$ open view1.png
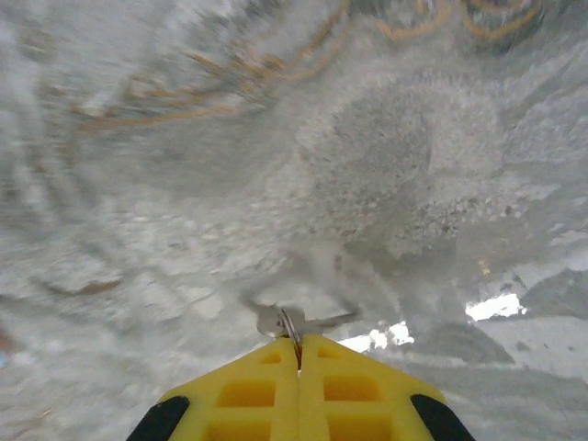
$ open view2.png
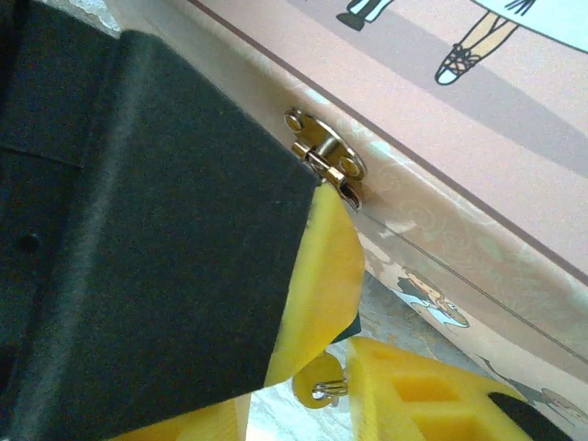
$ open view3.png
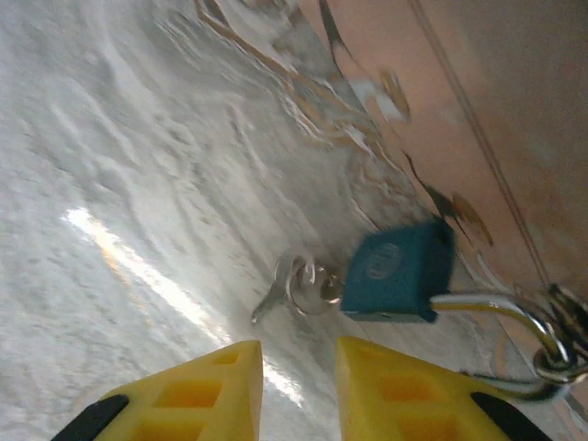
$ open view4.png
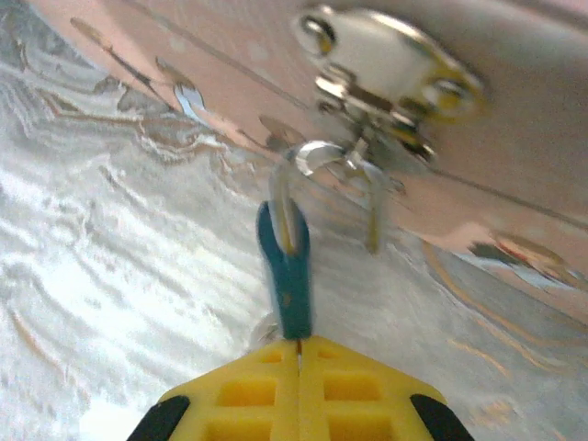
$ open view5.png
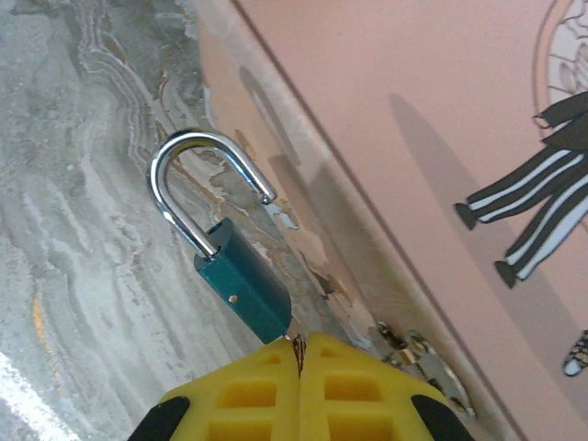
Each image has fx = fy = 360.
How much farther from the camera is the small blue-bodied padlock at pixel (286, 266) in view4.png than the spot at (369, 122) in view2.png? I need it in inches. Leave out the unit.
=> 1.2
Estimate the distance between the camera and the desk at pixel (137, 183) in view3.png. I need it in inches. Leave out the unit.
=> 4.4
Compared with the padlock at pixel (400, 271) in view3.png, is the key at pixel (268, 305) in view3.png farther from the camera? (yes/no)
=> Yes
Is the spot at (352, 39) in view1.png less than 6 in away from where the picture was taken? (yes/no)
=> Yes
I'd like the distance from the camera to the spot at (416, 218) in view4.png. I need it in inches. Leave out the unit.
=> 3.7
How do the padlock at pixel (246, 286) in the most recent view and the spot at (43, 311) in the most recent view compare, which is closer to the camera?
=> padlock at pixel (246, 286) in the most recent view
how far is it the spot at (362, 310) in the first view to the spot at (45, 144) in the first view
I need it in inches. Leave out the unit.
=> 4.9
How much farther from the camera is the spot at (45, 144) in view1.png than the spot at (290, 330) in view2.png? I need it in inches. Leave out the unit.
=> 2.3
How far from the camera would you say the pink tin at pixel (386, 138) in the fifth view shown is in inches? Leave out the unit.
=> 3.0
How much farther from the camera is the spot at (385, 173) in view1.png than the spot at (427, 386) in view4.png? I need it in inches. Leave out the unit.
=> 1.5
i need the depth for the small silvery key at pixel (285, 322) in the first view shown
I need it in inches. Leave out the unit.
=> 4.7
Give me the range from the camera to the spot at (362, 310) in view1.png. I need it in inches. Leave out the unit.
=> 4.5
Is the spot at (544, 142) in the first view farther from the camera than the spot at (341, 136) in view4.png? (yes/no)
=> Yes
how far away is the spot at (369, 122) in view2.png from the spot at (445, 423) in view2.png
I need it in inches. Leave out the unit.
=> 2.1
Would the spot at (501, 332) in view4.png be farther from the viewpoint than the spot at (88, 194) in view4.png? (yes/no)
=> No
